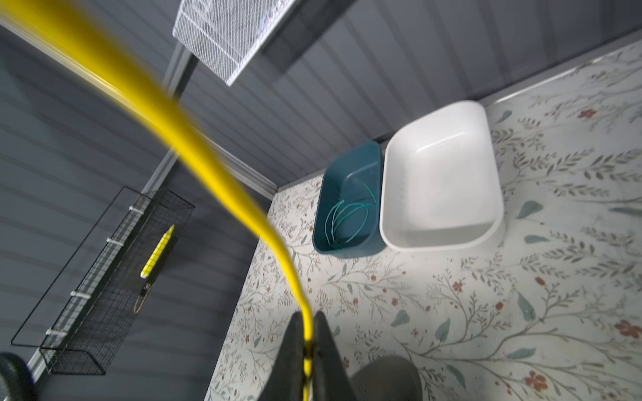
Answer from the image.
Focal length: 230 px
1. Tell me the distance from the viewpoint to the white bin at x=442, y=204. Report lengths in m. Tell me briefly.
It's about 0.381 m away.
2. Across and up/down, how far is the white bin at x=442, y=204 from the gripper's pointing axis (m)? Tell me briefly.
Move the gripper 0.230 m right and 0.096 m down.
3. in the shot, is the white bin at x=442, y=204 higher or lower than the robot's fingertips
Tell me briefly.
The white bin at x=442, y=204 is higher in the shot.
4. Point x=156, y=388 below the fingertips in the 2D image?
Yes.
